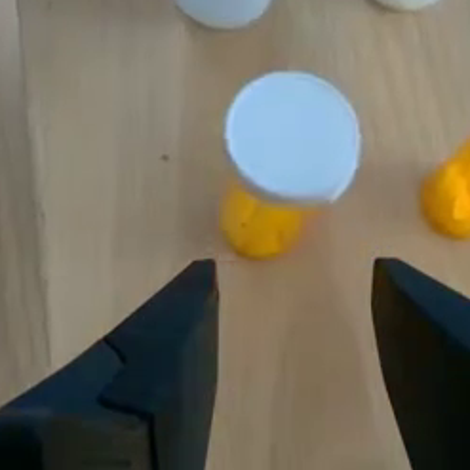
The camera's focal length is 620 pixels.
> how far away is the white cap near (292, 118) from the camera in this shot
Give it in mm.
120 mm
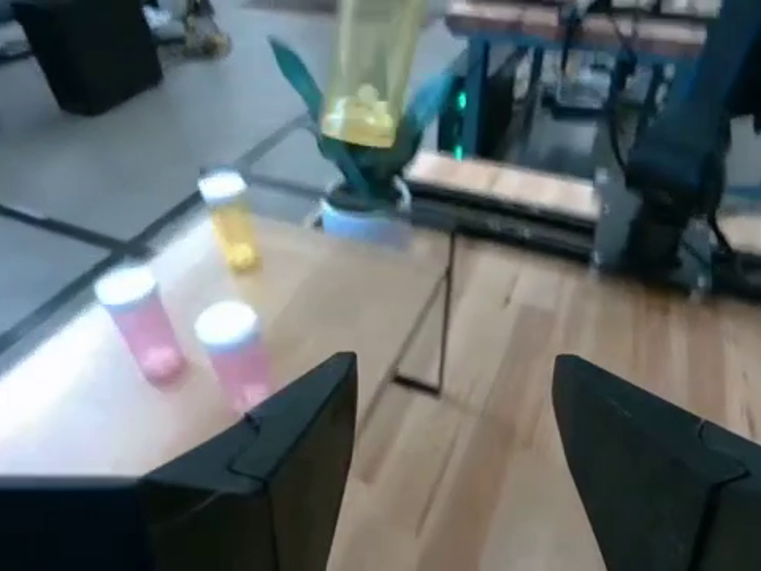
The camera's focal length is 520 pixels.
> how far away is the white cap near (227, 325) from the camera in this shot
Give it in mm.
232 mm
